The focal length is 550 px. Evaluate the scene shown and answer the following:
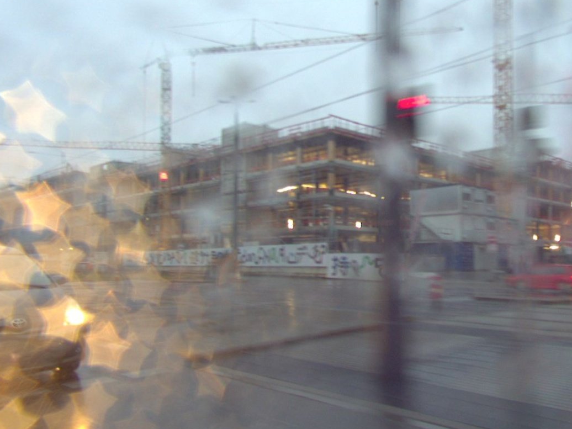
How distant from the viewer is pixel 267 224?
7690 centimetres

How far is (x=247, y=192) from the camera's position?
7210 cm

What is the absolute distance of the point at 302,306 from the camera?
42.4ft

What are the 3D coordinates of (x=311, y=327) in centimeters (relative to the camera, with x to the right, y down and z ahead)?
(45, 186, 922)

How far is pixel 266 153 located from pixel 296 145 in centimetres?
710

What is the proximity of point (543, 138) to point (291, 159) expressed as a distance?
71.1 m

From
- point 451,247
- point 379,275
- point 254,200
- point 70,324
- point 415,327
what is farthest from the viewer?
point 254,200

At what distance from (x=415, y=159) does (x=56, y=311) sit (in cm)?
6975

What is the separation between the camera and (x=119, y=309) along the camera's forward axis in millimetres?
30417

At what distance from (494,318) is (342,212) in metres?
65.4

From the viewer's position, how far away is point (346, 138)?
65.1m

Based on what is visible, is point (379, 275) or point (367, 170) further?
point (367, 170)

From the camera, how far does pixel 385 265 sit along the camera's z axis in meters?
41.4

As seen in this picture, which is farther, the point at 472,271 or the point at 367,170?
the point at 367,170

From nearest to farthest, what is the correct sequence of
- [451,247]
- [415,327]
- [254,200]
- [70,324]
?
1. [70,324]
2. [415,327]
3. [451,247]
4. [254,200]

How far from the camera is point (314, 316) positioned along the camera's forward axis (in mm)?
10760

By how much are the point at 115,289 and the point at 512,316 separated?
23.7 meters

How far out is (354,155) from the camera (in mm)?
74844

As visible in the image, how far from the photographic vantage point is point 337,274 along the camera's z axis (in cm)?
4568

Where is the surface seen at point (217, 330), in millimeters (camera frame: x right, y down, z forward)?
(-1138, 1931, 9510)

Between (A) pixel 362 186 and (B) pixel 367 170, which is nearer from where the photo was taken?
(B) pixel 367 170

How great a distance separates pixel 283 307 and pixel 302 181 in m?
52.3

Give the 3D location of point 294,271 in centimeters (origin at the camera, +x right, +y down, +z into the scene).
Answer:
(91, 512, 5114)
